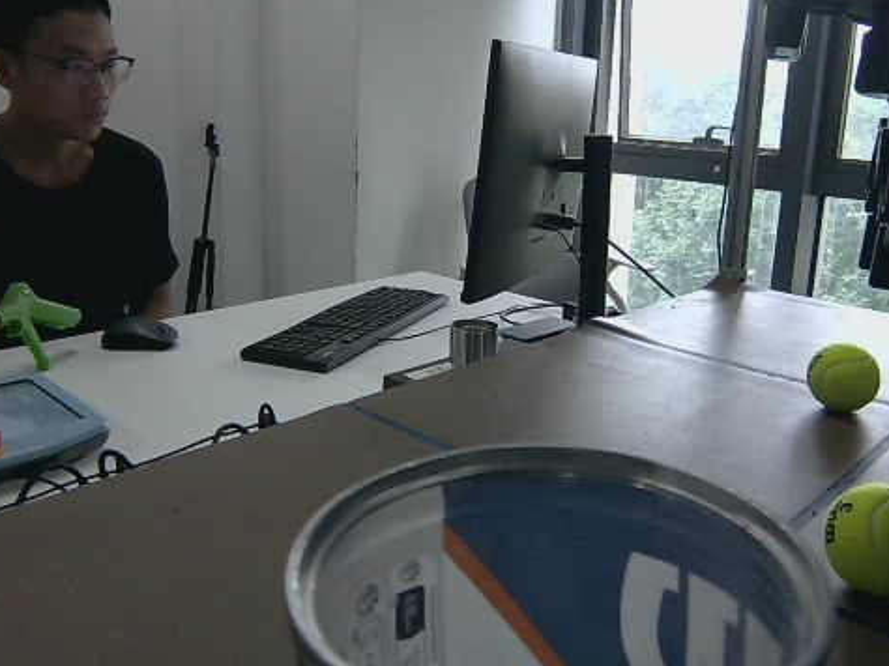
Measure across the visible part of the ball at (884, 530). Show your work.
True span: about 6.6 cm
Edge pixels: (884, 483), (884, 595)
Span in pixels = 595 - 483 = 112 px
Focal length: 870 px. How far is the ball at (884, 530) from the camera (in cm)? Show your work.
Depth = focal length * true span / span in pixels = 870 * 6.6 / 112 = 51.3 cm
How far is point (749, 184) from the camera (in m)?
1.347
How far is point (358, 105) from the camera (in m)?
2.419
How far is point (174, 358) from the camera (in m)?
1.242
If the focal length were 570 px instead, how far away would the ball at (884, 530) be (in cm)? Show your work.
Depth = focal length * true span / span in pixels = 570 * 6.6 / 112 = 33.6 cm
